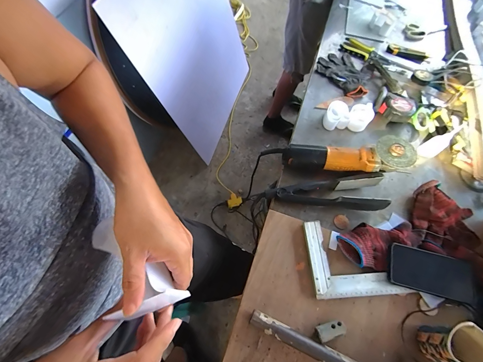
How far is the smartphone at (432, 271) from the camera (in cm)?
47.1
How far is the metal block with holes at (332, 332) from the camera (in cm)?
43.0
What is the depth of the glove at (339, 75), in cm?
75.5
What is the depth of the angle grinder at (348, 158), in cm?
56.9
